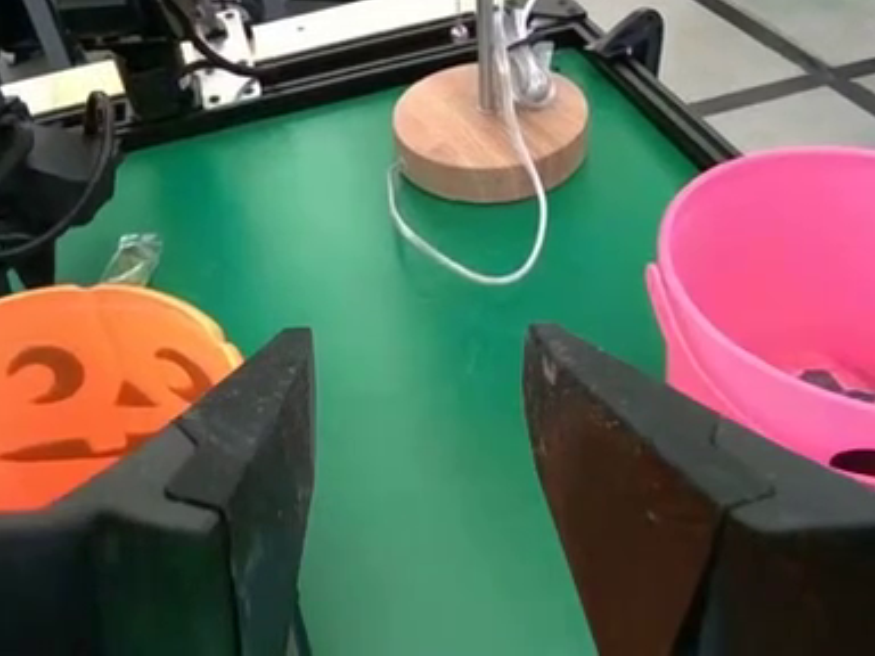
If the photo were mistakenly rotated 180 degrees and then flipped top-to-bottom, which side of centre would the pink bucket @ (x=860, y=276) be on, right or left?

Left

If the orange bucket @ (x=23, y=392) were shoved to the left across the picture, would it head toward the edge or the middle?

The edge

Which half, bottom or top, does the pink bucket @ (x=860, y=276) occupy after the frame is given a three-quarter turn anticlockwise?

Bottom

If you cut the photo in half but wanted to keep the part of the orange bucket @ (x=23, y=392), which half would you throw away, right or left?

Right

